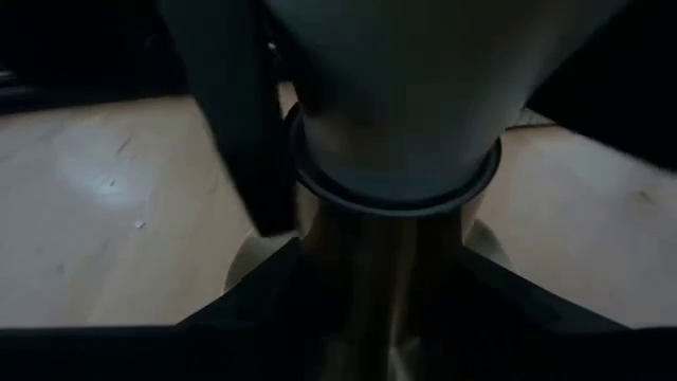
Q1. Seen from the camera, which is farther off, the point at (x=163, y=113) or the point at (x=36, y=315)?
A1. point at (x=163, y=113)

Q2. does the point at (x=25, y=182) sit closer to the lens than the point at (x=399, y=339) does
Reply YES or NO.
A2. NO.

Q3. Tell me if the point at (x=124, y=270) is beyond 13in from the camera. Reply YES or NO.
A3. NO.

Q4. Depth estimate for the point at (x=101, y=274), please. Give it in inches.
A4. 6.2

Q5. For this image, is the point at (x=620, y=247) less than 15in away from the camera? Reply YES or NO.
A5. YES.

Q6. What is the true 3D distance from the point at (x=101, y=274) to the point at (x=620, y=247) (inches)?
A6. 9.3

